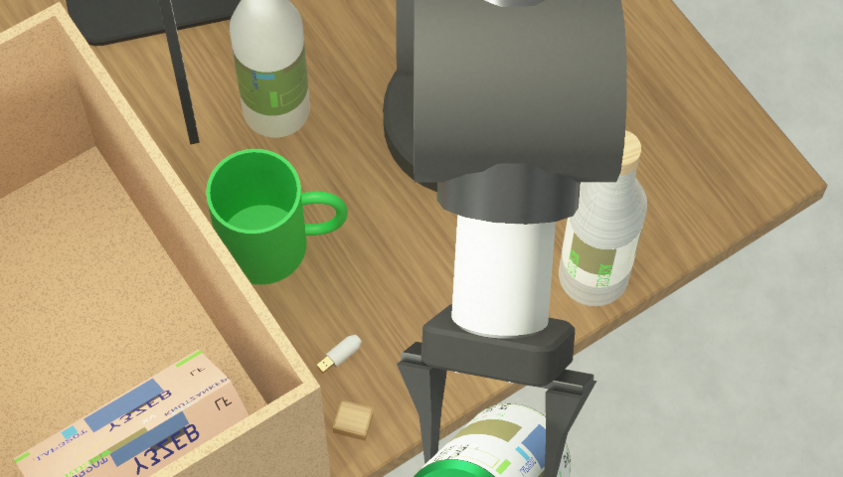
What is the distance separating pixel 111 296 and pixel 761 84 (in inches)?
48.90

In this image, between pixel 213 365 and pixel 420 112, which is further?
pixel 213 365

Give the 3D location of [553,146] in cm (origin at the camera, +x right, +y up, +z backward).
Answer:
(7.4, 5.2, -108.8)

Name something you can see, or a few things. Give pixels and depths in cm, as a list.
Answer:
- plug [340, 353]: 160.6 cm
- bottle [604, 235]: 151.2 cm

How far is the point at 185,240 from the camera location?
151.8 centimetres

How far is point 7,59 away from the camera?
1.509m

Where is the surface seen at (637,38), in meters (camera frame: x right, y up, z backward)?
(0.195, 0.181, -1.749)

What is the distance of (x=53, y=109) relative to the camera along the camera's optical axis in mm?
1608

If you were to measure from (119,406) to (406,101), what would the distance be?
364 mm

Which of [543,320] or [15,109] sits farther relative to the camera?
[15,109]

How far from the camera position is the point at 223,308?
152.9 centimetres

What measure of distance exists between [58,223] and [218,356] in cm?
18.8

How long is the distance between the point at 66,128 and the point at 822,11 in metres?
1.347

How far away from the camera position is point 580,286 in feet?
5.286

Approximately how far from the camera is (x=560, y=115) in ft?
3.539

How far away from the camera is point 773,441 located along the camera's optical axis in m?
2.401

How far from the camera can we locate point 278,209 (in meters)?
1.670

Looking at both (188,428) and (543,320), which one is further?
(188,428)
